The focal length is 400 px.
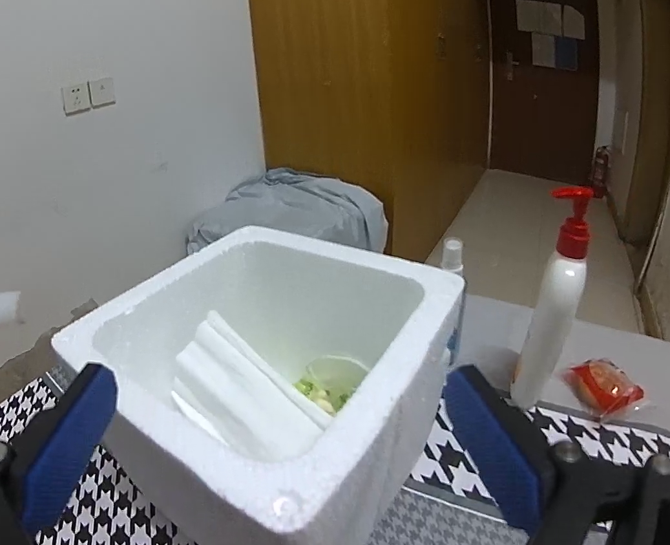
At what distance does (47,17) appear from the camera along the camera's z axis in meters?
0.682

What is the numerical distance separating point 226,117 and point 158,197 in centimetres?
42.4

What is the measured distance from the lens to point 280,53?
136.6 cm

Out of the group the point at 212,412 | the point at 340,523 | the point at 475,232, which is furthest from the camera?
the point at 475,232

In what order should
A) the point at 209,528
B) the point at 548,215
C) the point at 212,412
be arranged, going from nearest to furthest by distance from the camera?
the point at 209,528 → the point at 212,412 → the point at 548,215

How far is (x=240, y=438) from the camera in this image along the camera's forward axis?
0.228 m

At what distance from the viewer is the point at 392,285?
0.240 m

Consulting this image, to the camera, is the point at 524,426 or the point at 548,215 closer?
the point at 524,426

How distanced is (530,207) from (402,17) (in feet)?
6.580

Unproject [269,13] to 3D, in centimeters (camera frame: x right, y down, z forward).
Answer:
(-22.7, -100.6, 129.2)

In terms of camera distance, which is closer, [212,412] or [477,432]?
[477,432]

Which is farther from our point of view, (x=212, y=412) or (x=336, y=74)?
(x=336, y=74)

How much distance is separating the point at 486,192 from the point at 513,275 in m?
1.256

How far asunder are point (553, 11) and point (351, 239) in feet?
10.190

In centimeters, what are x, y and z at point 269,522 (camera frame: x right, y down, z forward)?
(-1.8, 7.8, 10.5)

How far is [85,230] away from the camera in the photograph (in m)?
1.003

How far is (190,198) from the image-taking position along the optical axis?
1343 millimetres

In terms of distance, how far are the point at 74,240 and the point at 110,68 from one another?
0.532 metres

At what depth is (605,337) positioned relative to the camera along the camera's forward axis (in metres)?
0.399

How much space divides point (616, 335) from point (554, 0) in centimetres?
356.4

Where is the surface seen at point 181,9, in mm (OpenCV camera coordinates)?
(-492, -895, 1052)

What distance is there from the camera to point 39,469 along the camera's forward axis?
0.187 ft

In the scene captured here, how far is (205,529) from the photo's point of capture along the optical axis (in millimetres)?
165
